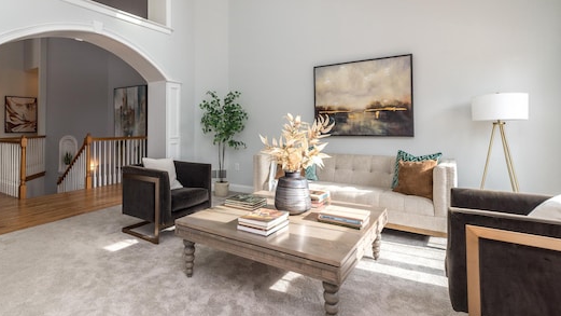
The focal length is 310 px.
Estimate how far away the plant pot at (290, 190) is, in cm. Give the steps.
Edges: (292, 171), (292, 215)
True span ≈ 34.4 cm
Span in pixels = 215 − 171 = 44 px
Distance from the camera = focal length × true span ÷ span in pixels = 310 × 34.4 ÷ 44 = 242.4 cm
